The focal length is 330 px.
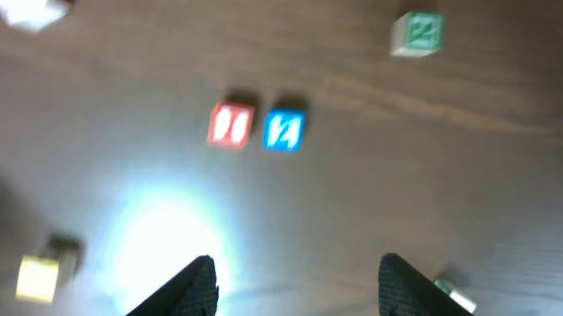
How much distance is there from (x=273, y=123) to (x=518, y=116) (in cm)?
24.1

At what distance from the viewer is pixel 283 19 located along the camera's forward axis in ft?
0.96

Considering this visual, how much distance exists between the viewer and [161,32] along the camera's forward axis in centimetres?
29.0

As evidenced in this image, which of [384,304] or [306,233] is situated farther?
[306,233]

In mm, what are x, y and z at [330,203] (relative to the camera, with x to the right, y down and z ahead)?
(48, 44, 318)

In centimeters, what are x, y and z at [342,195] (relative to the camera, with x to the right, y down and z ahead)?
(5.9, 3.7, 31.7)

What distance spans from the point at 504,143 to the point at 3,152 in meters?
0.47

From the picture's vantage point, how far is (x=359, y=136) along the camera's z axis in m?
0.31

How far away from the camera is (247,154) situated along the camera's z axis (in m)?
0.31

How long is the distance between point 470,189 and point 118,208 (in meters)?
0.34

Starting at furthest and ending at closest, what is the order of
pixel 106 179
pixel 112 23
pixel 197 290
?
pixel 106 179 > pixel 112 23 > pixel 197 290

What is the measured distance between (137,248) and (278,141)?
0.17 m

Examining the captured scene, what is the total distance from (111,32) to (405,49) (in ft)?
0.83

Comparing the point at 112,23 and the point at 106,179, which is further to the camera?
the point at 106,179

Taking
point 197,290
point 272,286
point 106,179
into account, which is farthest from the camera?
point 272,286

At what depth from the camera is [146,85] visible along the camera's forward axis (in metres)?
0.30

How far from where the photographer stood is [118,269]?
0.32 meters

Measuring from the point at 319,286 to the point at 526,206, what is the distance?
228 mm

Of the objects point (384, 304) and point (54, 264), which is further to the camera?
point (54, 264)

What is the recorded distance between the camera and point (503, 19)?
0.30 m

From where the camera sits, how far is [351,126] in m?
0.31

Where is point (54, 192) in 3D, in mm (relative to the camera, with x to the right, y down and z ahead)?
(-209, 32, 308)

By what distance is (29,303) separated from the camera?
32.3cm
